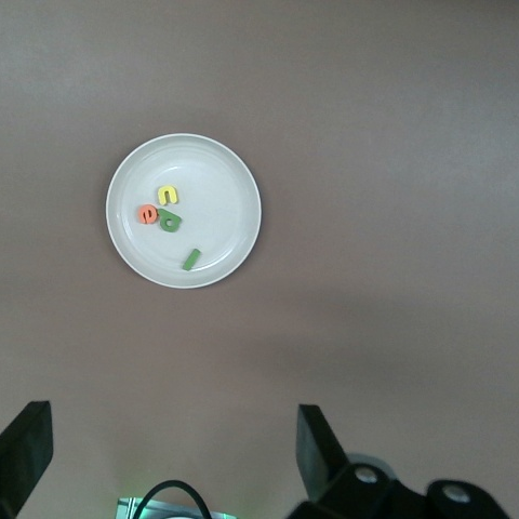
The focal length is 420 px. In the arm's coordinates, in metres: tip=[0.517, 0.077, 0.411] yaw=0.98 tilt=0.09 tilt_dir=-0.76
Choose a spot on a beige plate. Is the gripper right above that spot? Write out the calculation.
Beige plate: pixel (215, 184)
Spot straight below the gripper: (199, 243)
Error right in the picture: about 0.023 m
Error up in the picture: about 0.079 m
Picture right, in the arm's axes = (cos(yaw), sin(yaw)) = (cos(0.98), sin(0.98)) = (0.557, 0.830)
Picture up, in the arm's axes = (-sin(yaw), cos(yaw)) = (-0.830, 0.557)
Move = error right * picture right + error up * picture up = 0.023 * (0.557, 0.830) + 0.079 * (-0.830, 0.557) = (-0.053, 0.063) m
Target = tip + move = (0.517, 0.077) + (-0.053, 0.063) = (0.464, 0.140) m
Length of the move = sqrt((-0.053)^2 + 0.063^2) = 0.082 m
Lined up (within 0.02 m)? 0.082 >= 0.02, so no
